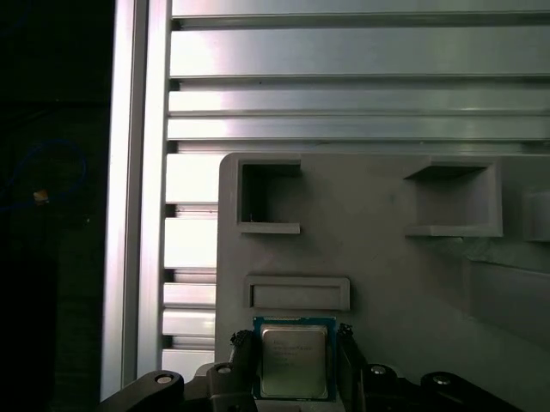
Prompt: Identify whichever of the point at (466, 200) and the point at (31, 14) lies farther from the camera.
Response: point at (31, 14)

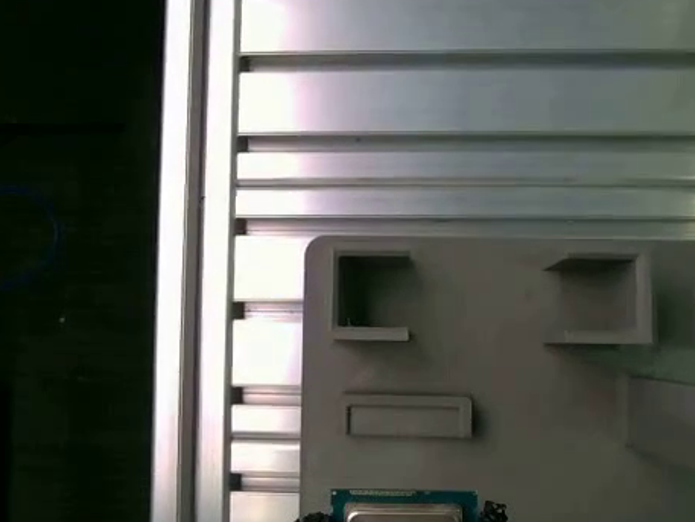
Prompt: Identify whichever of the point at (677, 454) and the point at (3, 200) lies farther from the camera.
Response: point at (3, 200)

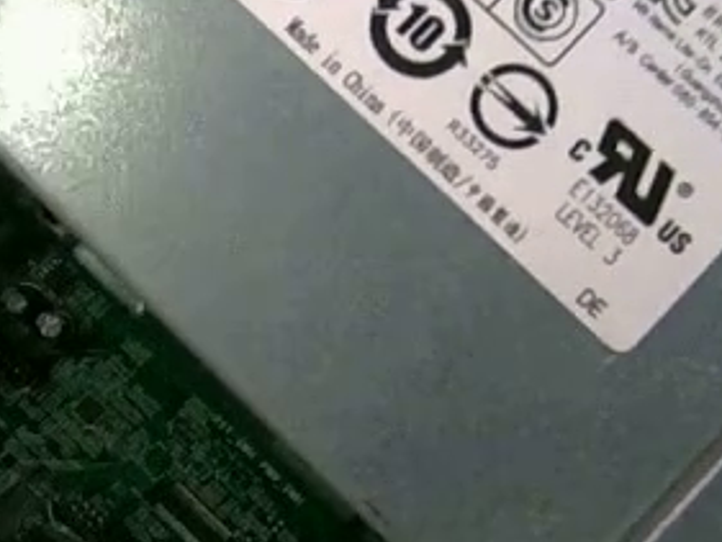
Prompt: Identify whichever of the point at (183, 517) and the point at (576, 489) lies farther from the camera.
Response: point at (183, 517)

